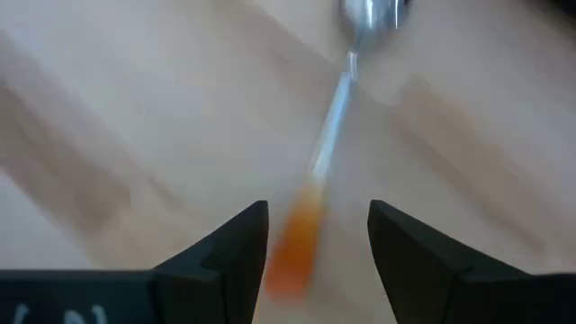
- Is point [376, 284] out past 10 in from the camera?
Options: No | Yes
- No
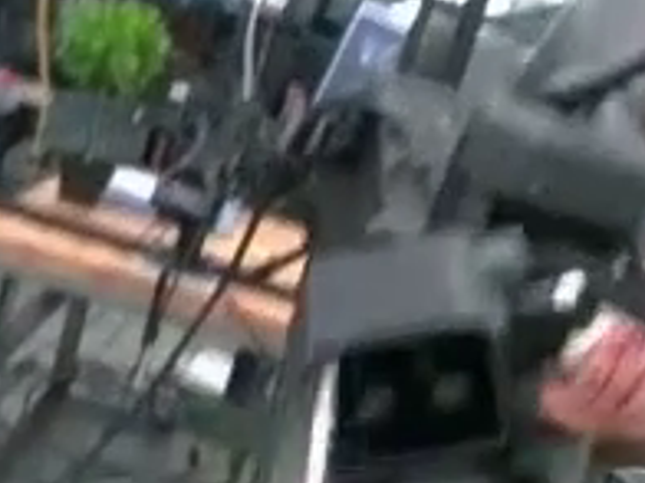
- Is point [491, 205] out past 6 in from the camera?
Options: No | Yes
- Yes
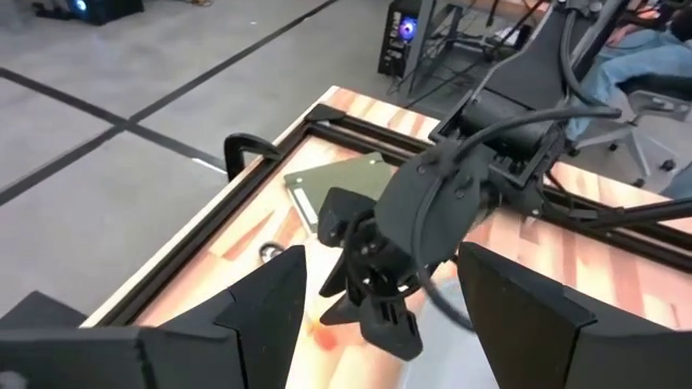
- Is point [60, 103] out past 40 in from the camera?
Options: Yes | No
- Yes
